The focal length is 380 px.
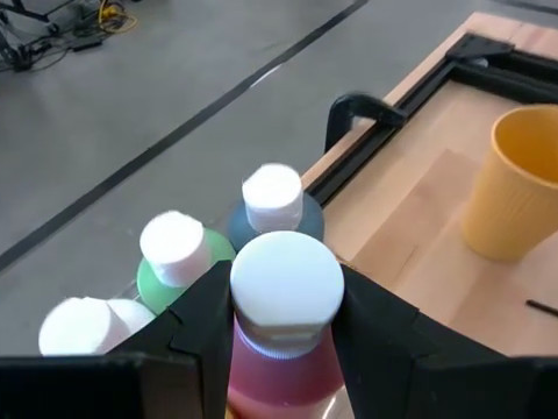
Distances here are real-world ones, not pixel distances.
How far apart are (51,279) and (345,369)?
146.9cm

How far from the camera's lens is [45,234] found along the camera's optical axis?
140.3 centimetres

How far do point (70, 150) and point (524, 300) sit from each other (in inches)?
73.45

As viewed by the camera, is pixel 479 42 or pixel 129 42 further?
pixel 129 42

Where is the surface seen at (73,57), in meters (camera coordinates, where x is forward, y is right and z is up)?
(2.232, -1.277, 0.945)

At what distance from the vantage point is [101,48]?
7.501 ft

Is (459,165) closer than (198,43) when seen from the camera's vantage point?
Yes

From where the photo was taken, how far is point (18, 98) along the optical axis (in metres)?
1.991

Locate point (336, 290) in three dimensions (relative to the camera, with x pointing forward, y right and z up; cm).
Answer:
(8.9, 1.3, -1.9)

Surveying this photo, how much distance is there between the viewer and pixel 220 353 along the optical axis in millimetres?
77

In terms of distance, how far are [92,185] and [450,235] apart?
1.552 metres

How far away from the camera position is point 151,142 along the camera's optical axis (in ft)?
5.639

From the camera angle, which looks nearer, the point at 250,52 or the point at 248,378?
the point at 248,378

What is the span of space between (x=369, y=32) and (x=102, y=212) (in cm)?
177.9

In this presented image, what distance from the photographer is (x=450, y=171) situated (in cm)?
39.5

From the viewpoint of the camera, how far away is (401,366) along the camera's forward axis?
65 millimetres

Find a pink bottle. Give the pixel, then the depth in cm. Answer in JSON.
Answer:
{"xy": [285, 349], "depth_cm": 9.2}

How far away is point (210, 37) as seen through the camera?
2280 millimetres
